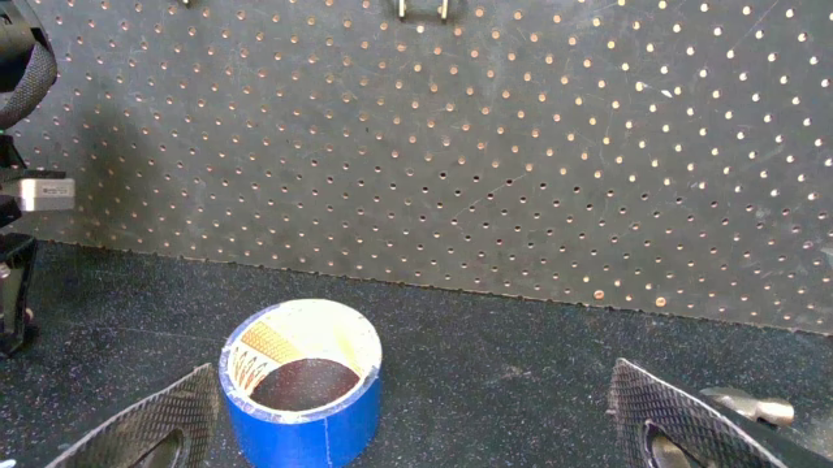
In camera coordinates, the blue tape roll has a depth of 22.0 centimetres.
